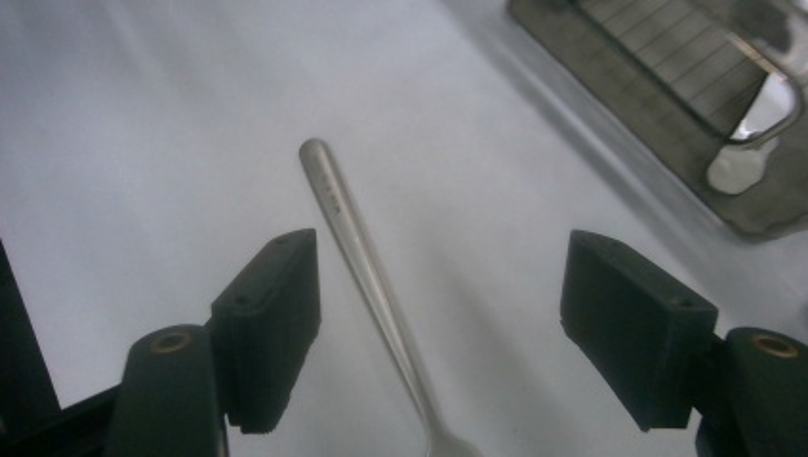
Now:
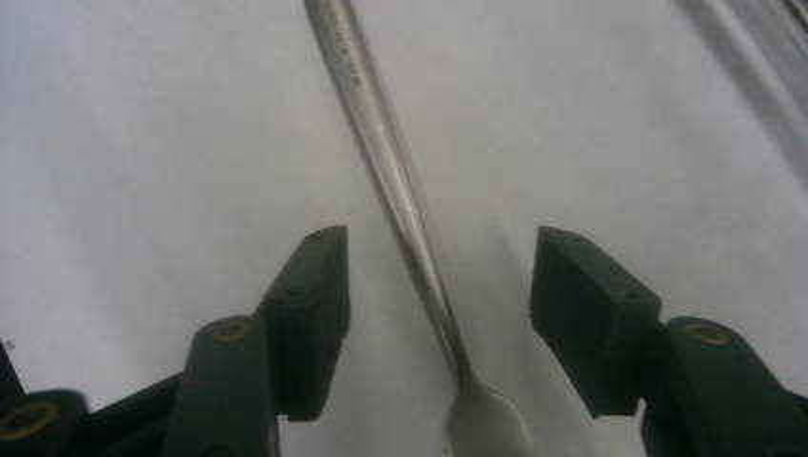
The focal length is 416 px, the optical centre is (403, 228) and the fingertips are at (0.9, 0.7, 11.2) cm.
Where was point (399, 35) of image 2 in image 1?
[366, 173]
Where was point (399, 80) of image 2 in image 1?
[368, 205]
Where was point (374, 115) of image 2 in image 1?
[352, 231]
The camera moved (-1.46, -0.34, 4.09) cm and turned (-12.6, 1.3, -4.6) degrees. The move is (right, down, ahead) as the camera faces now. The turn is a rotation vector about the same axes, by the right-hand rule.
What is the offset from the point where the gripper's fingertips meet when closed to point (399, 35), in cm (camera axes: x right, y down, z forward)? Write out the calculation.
Same point in image 1: (366, 173)
Lens distortion: small
Without the rotation = (366, 173) rotated by (12.6, -1.3, 4.6) degrees = (363, 72)
Disparity in y = 72 - 35 = 37 px
Pixels from centre = 72 - 228 = -156 px
Depth = (focal length * move down - pixels from centre * move ahead) / disparity = (416 * (-0.34) - (-156) * 4.09) / 37 = (-141.44 - (-638.04)) / 37 = 496.6 / 37 = 13.4 cm
Right of the camera = (x - centre x) * depth / focal length = (399 - 403) * 13.4 / 416 = -0.1 cm
Down from the camera = (y - centre y) * depth / focal length = (35 - 228) * 13.4 / 416 = -6.2 cm
From the fingertips = (right, down, depth) - fingertips = (-0.1, -6.2, 13.4) - (0.9, 0.7, 11.2) = (-1.0, -6.9, 2.2) cm
Is that point where the fingertips would close? no
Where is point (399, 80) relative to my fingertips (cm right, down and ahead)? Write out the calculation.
Same point in image 1: (368, 205)
Lens distortion: small
Without the rotation = (368, 205) rotated by (12.6, -1.3, 4.6) degrees = (363, 107)
Disparity in x = 363 - 399 = -36 px
Pixels from centre = 363 - 403 = -40 px
Depth = (focal length * move right - pixels from centre * move ahead) / disparity = (416 * (-1.46) - (-40) * 4.09) / (-36) = (-607.36 - (-163.6)) / (-36) = -443.76 / (-36) = 12.3 cm
Right of the camera = (x - centre x) * depth / focal length = (399 - 403) * 12.3 / 416 = -0.1 cm
Down from the camera = (y - centre y) * depth / focal length = (80 - 228) * 12.3 / 416 = -4.4 cm
From the fingertips = (right, down, depth) - fingertips = (-0.1, -4.4, 12.3) - (0.9, 0.7, 11.2) = (-1.0, -5.1, 1.1) cm
Is that point where the fingertips would close? no
